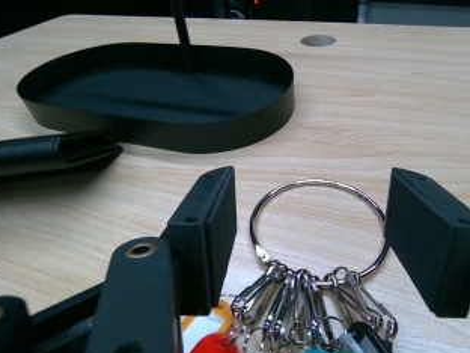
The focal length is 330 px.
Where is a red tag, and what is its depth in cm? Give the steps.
Position in the image: (214, 341)
Opposite edges: (195, 347), (237, 347)
Span in pixels = 237 - 195 = 42 px
Real span: about 1.9 cm
Distance from the camera = focal length * real span / span in pixels = 330 * 1.9 / 42 = 14.9 cm
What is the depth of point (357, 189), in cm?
22.6
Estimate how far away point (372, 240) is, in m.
0.20
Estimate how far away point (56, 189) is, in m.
0.25
